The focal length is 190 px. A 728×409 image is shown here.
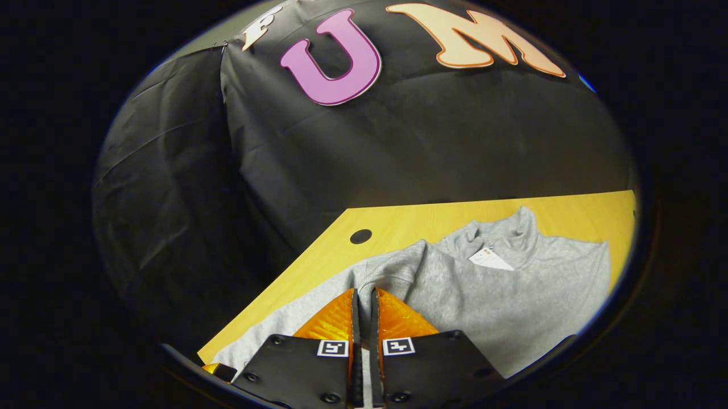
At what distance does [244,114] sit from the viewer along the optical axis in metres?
0.49

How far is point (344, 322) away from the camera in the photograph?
0.08 m

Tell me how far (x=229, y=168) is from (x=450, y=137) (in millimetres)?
812

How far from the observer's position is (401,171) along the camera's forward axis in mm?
423

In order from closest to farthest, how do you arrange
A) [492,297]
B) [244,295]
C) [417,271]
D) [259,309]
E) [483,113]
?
[492,297] < [417,271] < [483,113] < [259,309] < [244,295]

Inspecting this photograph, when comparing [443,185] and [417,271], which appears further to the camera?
[443,185]

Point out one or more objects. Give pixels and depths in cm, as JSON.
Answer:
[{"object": "yellow table", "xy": [443, 218], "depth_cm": 37.9}, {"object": "white tag", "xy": [490, 259], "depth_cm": 20.3}]

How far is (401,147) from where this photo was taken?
381 millimetres

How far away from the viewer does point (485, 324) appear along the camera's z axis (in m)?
0.11

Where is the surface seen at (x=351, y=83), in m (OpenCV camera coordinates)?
(-0.032, -0.325, 0.316)

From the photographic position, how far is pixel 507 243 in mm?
205

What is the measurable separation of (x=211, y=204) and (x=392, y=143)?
2.280ft

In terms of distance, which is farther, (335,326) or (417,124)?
(417,124)

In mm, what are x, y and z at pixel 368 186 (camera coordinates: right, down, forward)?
(8, -72, 497)

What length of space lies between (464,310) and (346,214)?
459 mm

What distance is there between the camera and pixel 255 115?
0.48 metres

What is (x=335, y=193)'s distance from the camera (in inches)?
22.29

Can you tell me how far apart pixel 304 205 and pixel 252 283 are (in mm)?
504
